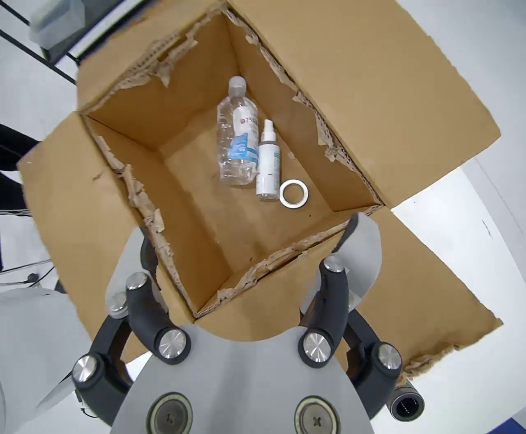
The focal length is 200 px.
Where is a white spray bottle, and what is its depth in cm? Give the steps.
Location: (268, 164)
Edge pixels: (267, 200), (269, 120)
Apparent size = sqrt((269 - 267)**2 + (200 - 120)**2) = 80 px
Physical size ~ 14.0 cm
Depth = focal length * physical size / apparent size = 200 * 14.0 / 80 = 35.0 cm
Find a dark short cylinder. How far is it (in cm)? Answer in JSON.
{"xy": [404, 402], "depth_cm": 26.5}
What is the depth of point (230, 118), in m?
0.332
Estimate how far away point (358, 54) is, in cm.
18.1
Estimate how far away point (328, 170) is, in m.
0.252
